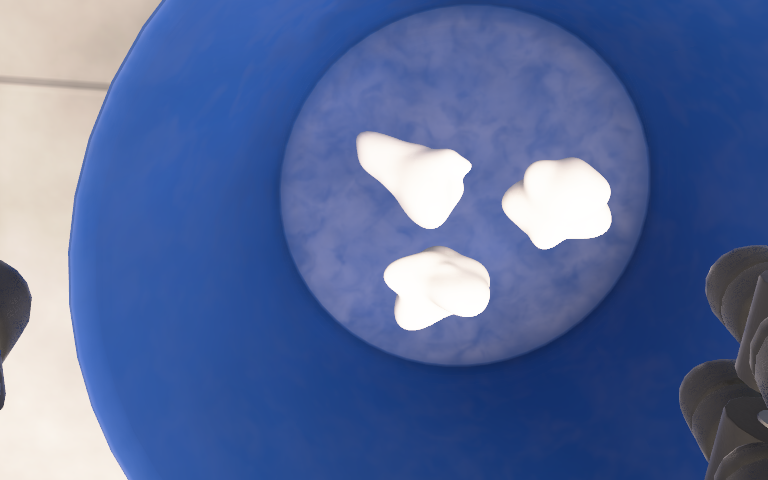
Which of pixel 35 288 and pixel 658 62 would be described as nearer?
pixel 658 62

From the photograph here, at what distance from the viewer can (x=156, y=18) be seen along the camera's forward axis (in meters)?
0.345

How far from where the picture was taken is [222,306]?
1.941 ft

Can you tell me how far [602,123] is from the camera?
0.722 m

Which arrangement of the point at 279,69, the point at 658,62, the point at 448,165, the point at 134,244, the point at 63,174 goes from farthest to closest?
the point at 63,174 → the point at 658,62 → the point at 279,69 → the point at 448,165 → the point at 134,244

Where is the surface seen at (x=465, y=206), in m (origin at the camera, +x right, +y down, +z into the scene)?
(0.097, -0.040, 0.749)

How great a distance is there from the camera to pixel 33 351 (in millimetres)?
801

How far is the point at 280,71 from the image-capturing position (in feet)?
1.888

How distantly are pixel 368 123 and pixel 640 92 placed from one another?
11.74 inches

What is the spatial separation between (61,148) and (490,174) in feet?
1.627

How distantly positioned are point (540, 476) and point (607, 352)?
16.9 cm

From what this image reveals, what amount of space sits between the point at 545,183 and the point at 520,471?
1.056 ft

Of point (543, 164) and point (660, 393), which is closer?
point (543, 164)

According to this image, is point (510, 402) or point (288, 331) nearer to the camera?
point (288, 331)

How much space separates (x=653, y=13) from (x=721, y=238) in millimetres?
237

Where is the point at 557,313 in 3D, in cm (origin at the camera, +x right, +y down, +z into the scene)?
(21.8, 9.3, 79.4)

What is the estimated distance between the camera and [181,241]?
523 millimetres

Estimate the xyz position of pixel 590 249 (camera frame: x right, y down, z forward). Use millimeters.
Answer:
(252, 12, 768)

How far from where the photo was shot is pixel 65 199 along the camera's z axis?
2.434 feet

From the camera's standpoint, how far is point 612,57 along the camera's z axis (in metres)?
0.674

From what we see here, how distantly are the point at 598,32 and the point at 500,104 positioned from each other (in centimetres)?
12.5

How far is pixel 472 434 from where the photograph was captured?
0.708 meters

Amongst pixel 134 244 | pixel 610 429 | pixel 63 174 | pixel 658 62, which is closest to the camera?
pixel 134 244
